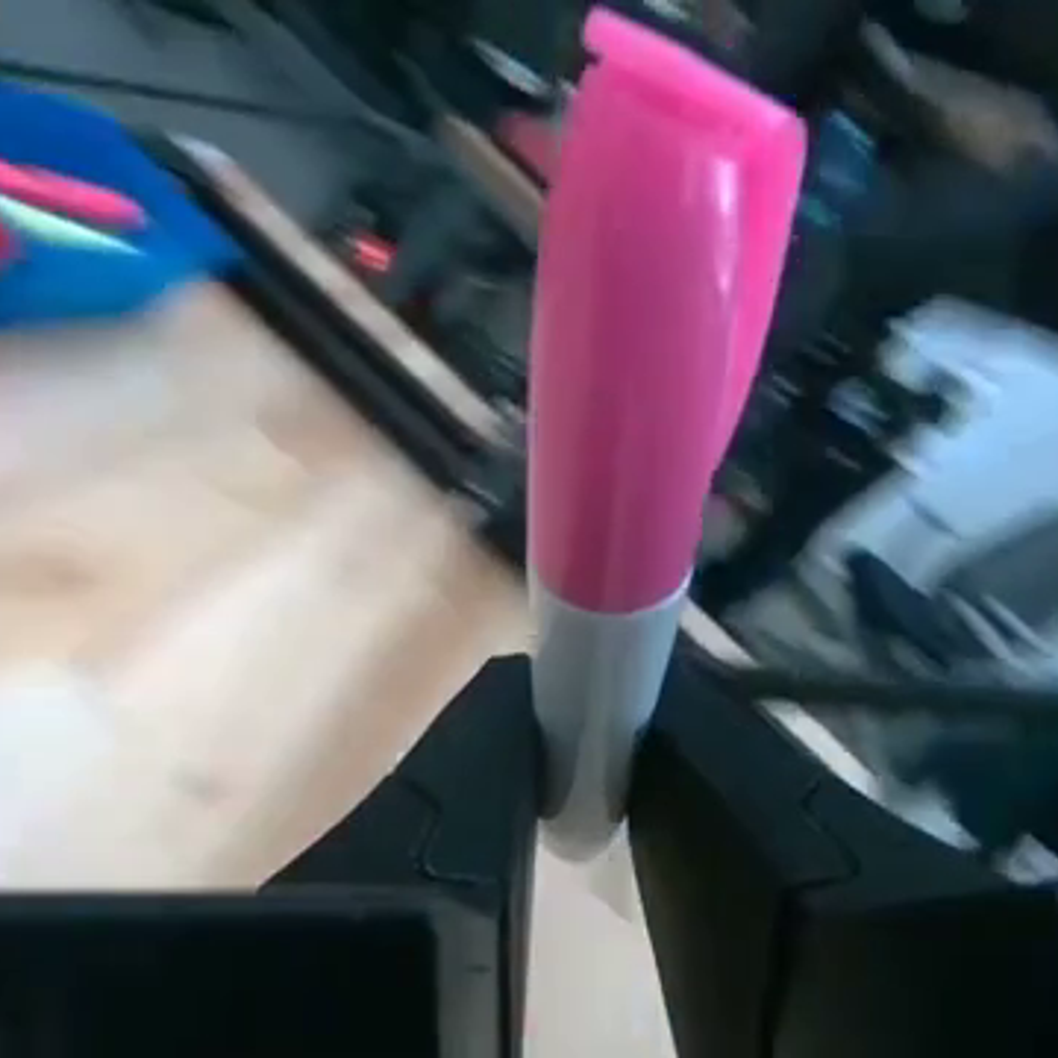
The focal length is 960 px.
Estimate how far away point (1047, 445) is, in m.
3.373
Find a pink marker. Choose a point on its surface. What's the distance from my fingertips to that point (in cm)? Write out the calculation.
Where the fingertips would meet: at (585, 704), depth ≈ 11.0 cm
Pink marker: at (653, 351), depth ≈ 6.1 cm
Ahead = object depth - fingertip depth = 6.1 - 11.0 = -4.9 cm
Right of the fingertips ≈ 0.0 cm
Down from the fingertips ≈ -3.1 cm
Total distance = sqrt(ahead^2 + right^2 + down^2) = sqrt((-4.9)^2 + 0.0^2 + (-3.1)^2) = 5.8 cm
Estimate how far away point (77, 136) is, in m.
0.498
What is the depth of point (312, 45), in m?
4.500
